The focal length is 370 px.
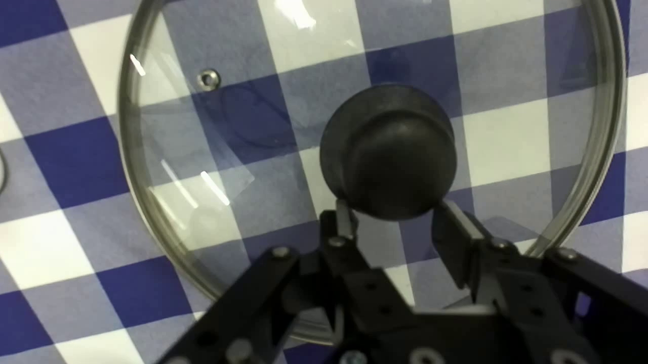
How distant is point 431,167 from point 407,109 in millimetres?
25

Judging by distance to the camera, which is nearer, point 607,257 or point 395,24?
point 395,24

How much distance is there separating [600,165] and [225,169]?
20.0cm

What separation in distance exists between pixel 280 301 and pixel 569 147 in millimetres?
180

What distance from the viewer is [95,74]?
18.0 centimetres

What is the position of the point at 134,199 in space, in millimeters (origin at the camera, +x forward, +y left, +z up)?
(195, 100, -9)

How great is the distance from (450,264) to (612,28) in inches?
5.60

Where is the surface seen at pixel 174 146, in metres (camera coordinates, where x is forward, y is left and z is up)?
(0.191, 0.077, 0.019)

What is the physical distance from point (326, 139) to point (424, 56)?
65 mm

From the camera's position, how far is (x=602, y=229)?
0.220 metres

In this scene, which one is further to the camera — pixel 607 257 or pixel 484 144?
pixel 607 257

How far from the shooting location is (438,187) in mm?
155

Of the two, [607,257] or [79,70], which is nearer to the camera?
[79,70]

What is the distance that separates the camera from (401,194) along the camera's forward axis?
0.154 m

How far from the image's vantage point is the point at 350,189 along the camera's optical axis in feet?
0.509

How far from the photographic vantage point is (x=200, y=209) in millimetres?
203

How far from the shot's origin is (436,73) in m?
0.185

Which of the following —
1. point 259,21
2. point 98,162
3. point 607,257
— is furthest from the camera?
point 607,257

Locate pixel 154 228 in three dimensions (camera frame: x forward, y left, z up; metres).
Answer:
(0.201, 0.092, -0.024)

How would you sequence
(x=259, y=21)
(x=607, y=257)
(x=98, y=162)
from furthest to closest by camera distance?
1. (x=607, y=257)
2. (x=98, y=162)
3. (x=259, y=21)

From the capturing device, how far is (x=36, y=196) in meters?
0.199

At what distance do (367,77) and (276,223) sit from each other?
0.303ft

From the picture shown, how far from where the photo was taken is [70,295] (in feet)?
0.722
